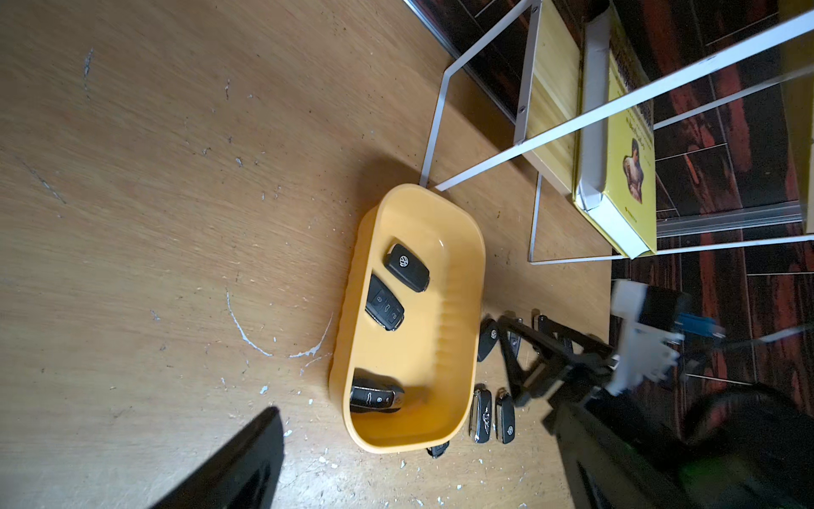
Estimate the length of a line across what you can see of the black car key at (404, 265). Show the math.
Physical span ≈ 6.8 cm
Opposite edges: (388, 252), (428, 284)
Apparent span = sqrt((428 - 388)^2 + (284 - 252)^2) = 51 px
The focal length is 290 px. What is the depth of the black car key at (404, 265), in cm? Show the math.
Distance from the camera = focal length * physical span / apparent span = 290 * 6.8 / 51 = 38.7 cm
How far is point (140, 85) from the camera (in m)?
0.23
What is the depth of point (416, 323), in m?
0.39
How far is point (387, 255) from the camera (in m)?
0.35
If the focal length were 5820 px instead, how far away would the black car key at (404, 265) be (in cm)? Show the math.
Distance from the camera = focal length * physical span / apparent span = 5820 * 6.8 / 51 = 776.0 cm
